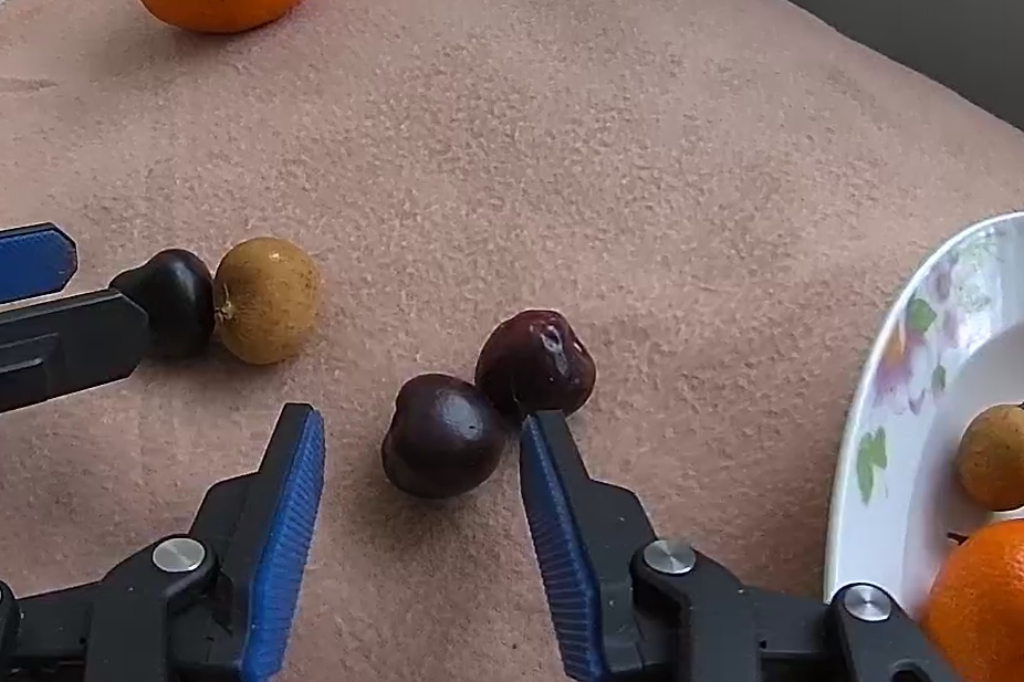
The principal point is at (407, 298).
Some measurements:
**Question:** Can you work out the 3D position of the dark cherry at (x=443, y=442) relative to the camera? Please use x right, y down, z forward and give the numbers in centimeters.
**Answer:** (0.6, 3.5, 12.5)

